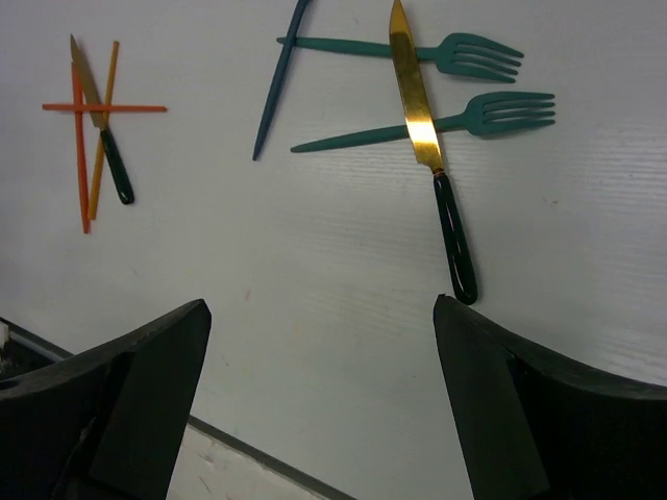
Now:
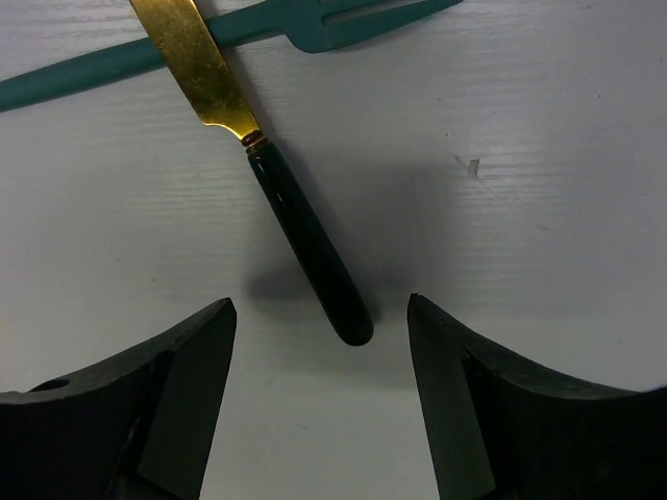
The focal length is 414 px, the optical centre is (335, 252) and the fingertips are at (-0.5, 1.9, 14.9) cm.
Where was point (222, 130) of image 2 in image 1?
[426, 170]
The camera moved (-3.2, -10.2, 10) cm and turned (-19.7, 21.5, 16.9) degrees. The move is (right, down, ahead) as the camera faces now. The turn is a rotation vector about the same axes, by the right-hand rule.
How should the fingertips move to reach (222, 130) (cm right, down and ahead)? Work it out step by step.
In image 1: (426, 170)
Lens distortion: small
Corrected for the turn = (426, 170) rotated by (19.7, -21.5, -16.9) degrees = (215, 2)
Disparity in y = 2 − 130 = -128 px
Pixels from centre = 2 − 252 = -250 px
Depth = (focal length × move down − pixels from centre × move ahead) ÷ disparity = (414 × (-10.2) − (-250) × 10) ÷ (-128) = (-4222.8 − (-2500)) ÷ (-128) = -1722.8 ÷ (-128) = 13.5 cm
Right of the camera = (x − centre x) × depth ÷ focal length = (222 − 335) × 13.5 ÷ 414 = -3.7 cm
Down from the camera = (y − centre y) × depth ÷ focal length = (130 − 252) × 13.5 ÷ 414 = -4.0 cm
Offset = (right, down, depth) − fingertips = (-3.7, -4.0, 13.5) − (-0.5, 1.9, 14.9) = (-3.2, -5.9, -1.4) cm
Between the fingers? no
